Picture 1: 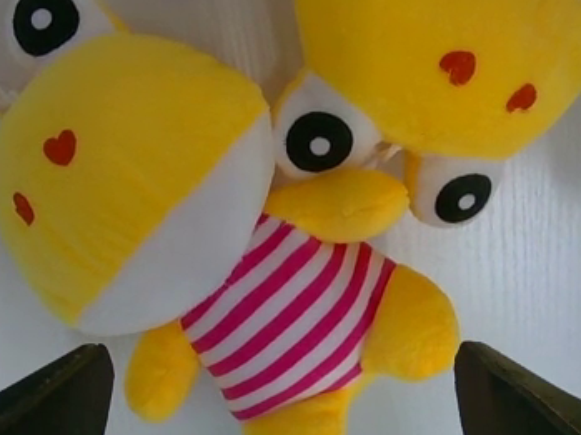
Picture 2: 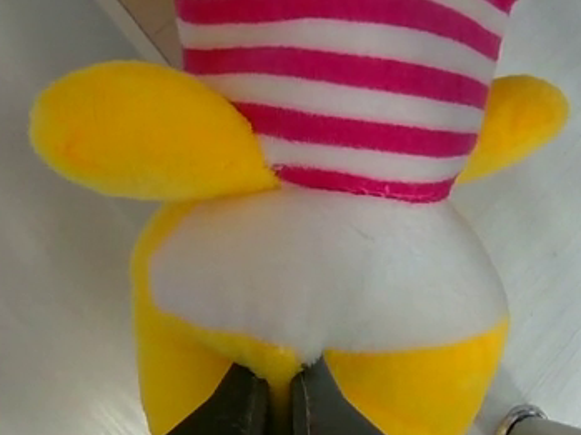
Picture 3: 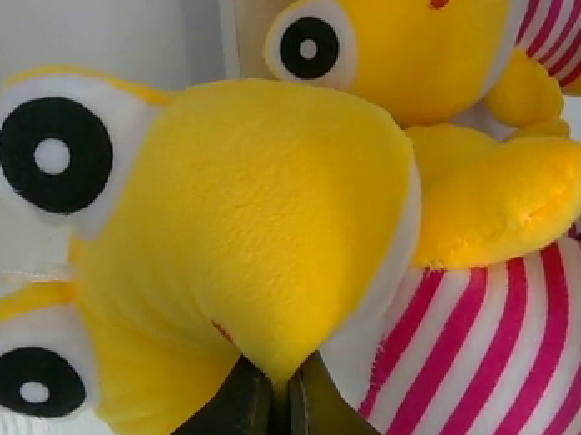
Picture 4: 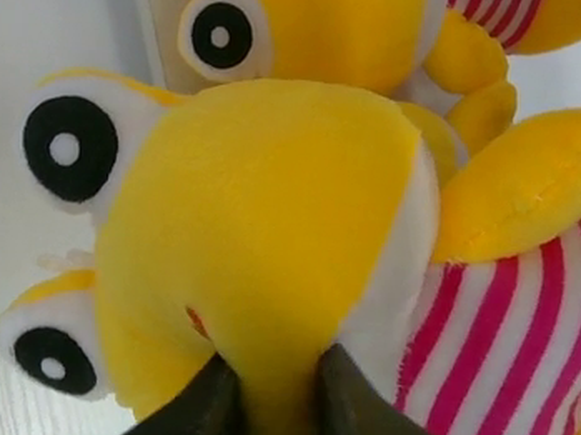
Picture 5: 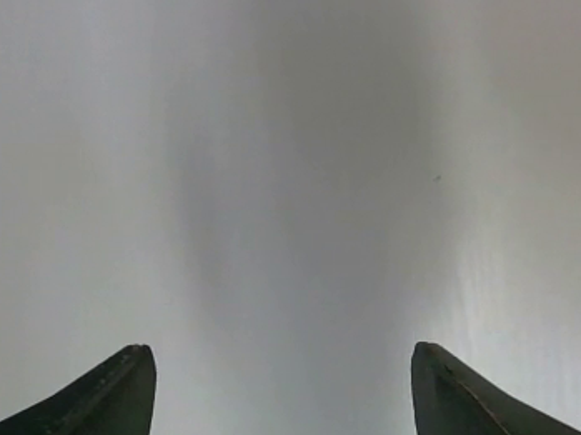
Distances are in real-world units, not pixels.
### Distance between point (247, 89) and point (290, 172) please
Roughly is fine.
43 millimetres

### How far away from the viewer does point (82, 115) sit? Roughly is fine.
320 millimetres

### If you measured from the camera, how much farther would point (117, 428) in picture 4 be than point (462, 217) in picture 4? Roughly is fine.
174 millimetres

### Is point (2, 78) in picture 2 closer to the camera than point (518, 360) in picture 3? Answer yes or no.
no

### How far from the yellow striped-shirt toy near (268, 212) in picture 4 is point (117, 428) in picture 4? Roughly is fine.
248 millimetres

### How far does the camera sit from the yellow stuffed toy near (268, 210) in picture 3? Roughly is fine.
120 millimetres

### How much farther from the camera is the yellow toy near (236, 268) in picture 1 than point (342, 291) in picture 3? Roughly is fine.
106 millimetres

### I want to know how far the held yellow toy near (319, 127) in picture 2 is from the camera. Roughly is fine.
129 millimetres

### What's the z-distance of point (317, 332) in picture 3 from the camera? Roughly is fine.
120 millimetres

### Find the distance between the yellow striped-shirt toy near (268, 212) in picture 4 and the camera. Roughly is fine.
122 millimetres

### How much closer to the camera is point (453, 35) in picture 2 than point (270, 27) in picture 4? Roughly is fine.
111 millimetres

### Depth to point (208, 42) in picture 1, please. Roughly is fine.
275 millimetres

